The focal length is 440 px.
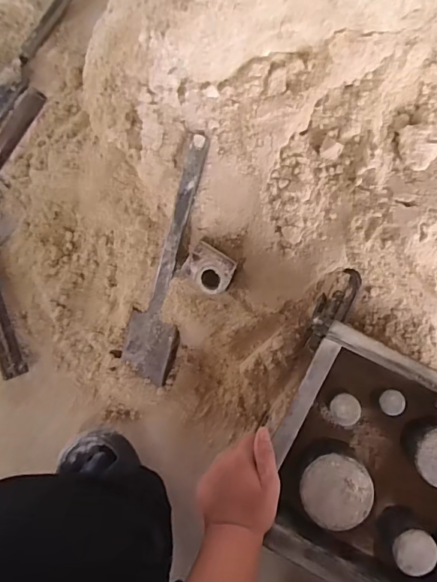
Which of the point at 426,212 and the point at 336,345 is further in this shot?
the point at 426,212

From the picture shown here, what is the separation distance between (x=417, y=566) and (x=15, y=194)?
2.207 ft

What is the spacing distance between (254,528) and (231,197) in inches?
13.71

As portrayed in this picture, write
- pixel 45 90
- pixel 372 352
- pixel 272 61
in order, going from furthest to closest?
pixel 45 90, pixel 272 61, pixel 372 352

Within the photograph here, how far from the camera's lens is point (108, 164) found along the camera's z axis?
57.0cm

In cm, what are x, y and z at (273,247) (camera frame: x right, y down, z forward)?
(6.6, -5.2, 52.0)

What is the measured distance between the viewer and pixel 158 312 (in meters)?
0.567

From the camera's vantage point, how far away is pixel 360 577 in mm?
439

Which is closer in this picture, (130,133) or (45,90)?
(130,133)

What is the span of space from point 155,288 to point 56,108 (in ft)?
1.014

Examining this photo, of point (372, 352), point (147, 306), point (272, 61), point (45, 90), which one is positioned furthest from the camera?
point (45, 90)

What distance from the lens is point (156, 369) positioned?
1.930 feet

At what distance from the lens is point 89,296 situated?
0.621m

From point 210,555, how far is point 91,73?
52.2cm

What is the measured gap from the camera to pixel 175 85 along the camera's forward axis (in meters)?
0.474

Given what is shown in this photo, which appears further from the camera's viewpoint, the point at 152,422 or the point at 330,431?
the point at 152,422

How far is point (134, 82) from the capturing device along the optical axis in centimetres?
48.9

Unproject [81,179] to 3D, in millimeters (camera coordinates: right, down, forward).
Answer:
(-179, -148, 594)

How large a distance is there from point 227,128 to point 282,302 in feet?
0.709

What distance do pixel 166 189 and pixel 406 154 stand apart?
0.295 metres

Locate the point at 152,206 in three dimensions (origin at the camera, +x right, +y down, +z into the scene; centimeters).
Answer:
(-8.2, -10.7, 56.4)

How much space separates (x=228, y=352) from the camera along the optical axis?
0.570 meters

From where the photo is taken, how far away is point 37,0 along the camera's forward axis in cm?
67.0
